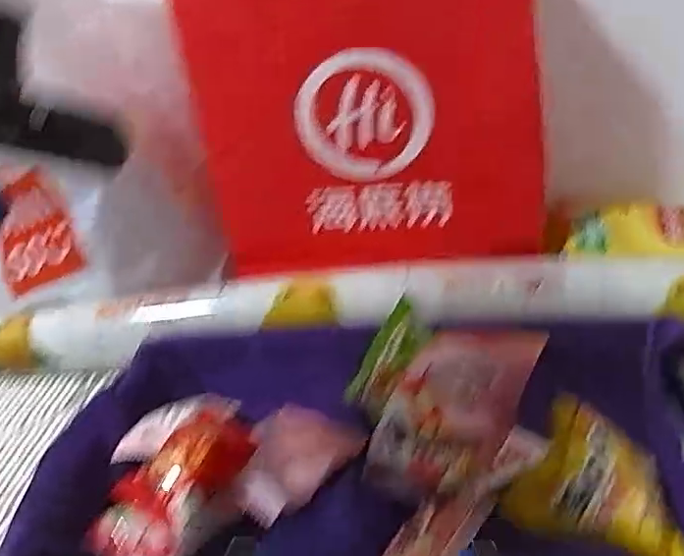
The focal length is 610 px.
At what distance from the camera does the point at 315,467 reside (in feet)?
0.972

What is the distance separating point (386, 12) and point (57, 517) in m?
0.333

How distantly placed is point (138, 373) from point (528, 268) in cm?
25.1

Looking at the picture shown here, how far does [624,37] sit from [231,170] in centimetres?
31.7

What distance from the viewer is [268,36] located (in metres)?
0.362

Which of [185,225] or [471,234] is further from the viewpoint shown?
[185,225]

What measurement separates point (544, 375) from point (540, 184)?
0.414 ft

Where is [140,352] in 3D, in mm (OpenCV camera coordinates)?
(-133, 46, 386)

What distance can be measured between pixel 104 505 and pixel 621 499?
0.845 ft

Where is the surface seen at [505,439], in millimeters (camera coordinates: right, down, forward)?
(78, 75, 273)

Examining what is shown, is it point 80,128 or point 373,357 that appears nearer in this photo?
point 80,128

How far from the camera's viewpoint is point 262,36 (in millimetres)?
362

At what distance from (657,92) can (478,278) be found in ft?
0.798

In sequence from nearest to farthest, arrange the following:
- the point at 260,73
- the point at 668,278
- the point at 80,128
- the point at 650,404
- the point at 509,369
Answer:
the point at 80,128
the point at 509,369
the point at 650,404
the point at 668,278
the point at 260,73

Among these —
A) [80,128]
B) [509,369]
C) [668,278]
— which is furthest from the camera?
[668,278]

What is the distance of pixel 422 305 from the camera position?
36.6cm

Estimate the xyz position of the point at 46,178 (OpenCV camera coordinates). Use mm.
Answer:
(-210, -80, 399)

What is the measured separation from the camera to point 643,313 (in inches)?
13.26

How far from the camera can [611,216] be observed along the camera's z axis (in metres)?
0.426

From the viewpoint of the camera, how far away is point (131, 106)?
418mm

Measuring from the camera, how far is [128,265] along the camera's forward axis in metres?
0.434

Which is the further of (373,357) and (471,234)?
(471,234)

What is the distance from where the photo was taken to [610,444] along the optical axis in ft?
0.733
